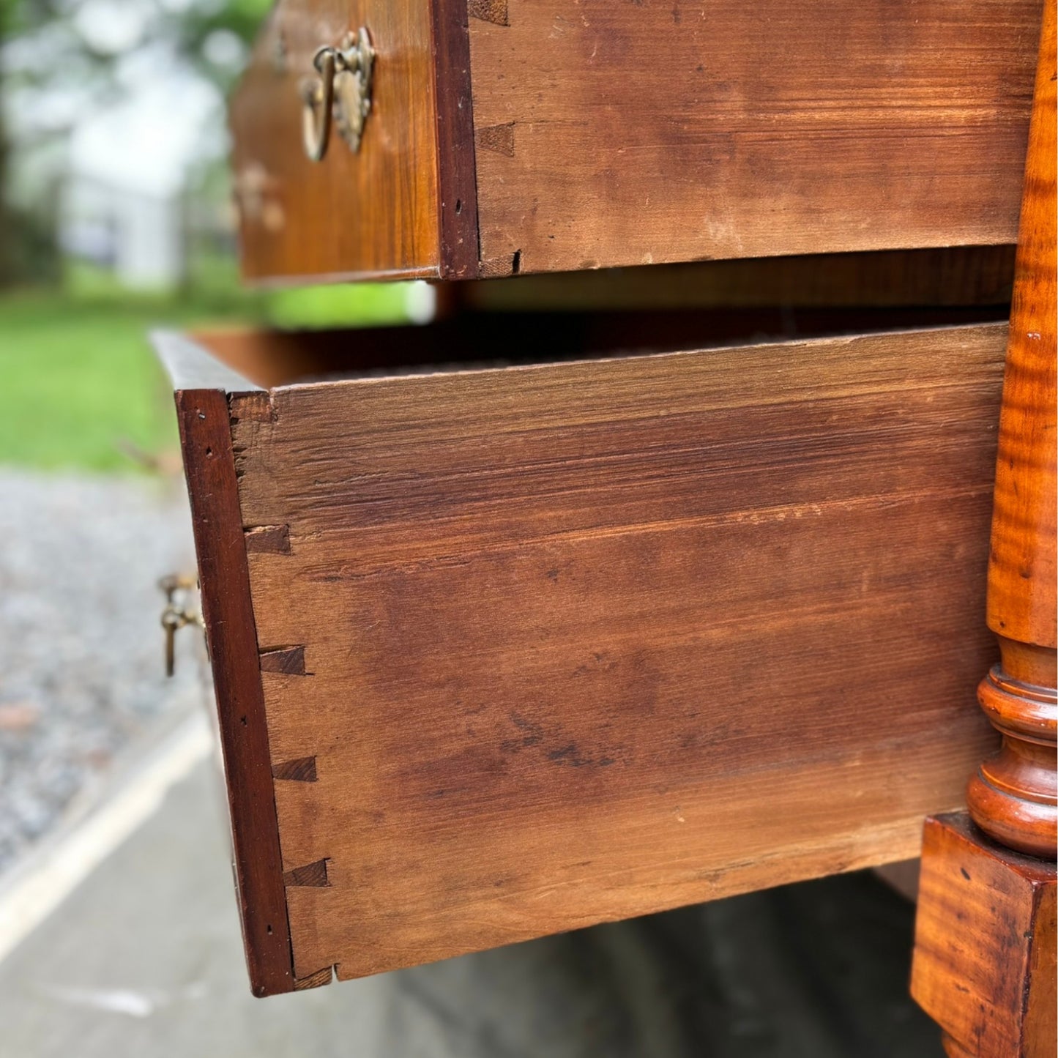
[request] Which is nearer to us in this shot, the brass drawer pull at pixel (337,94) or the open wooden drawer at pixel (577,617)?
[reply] the open wooden drawer
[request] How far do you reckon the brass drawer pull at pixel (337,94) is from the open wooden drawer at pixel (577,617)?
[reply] approx. 275 mm
